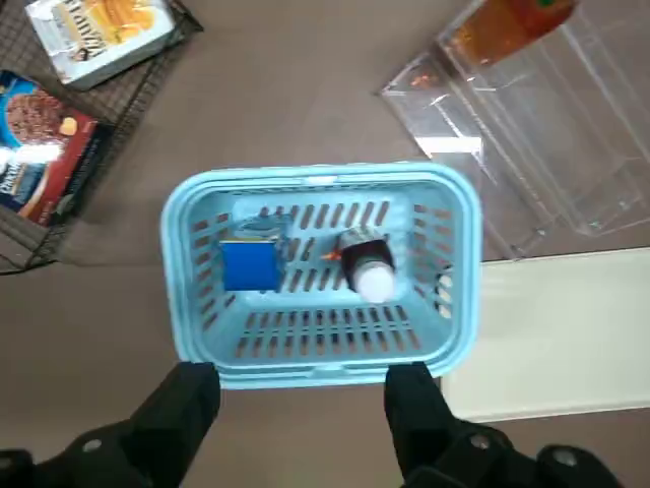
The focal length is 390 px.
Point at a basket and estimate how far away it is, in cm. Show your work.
Location: (325, 379)
Edges: (165, 282), (480, 269)
Span in the image = √((480 - 165)² + (282 - 269)²) = 315 px
Physical span ≈ 32.3 cm
Distance from the camera = focal length · physical span / span in the image = 390 · 32.3 / 315 = 40.0 cm
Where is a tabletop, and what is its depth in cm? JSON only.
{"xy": [296, 432], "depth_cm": 63.7}
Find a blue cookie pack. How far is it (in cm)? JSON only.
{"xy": [251, 264], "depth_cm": 40.2}
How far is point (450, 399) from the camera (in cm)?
62.8
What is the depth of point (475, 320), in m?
0.418
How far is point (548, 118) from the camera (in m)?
0.552
